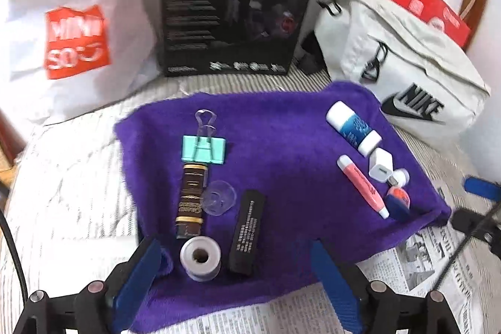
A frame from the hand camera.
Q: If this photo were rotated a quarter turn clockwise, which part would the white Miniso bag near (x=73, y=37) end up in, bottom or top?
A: top
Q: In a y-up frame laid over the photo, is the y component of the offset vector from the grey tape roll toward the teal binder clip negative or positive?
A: positive
